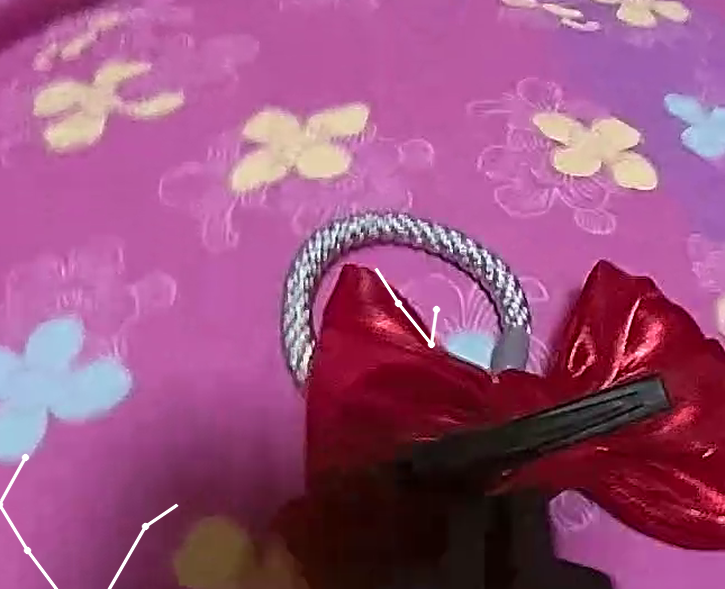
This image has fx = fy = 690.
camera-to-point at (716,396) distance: 5.1 in
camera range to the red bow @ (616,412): 4.4 in
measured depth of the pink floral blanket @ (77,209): 6.9 in
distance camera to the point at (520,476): 4.9 in
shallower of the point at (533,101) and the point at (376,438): The point at (376,438)
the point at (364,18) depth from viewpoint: 9.2 in
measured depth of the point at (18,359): 5.8 in
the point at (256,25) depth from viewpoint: 9.0 in
